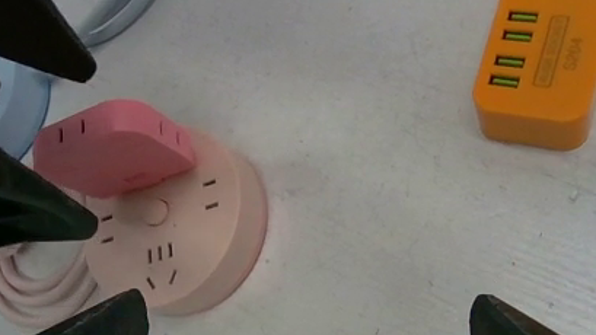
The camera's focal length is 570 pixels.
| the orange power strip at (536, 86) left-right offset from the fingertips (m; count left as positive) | -0.092 |
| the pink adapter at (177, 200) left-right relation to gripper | left |
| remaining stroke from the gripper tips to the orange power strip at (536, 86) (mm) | 121 |
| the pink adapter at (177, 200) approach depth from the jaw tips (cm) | 12.2 |
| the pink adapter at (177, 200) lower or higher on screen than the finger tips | higher |
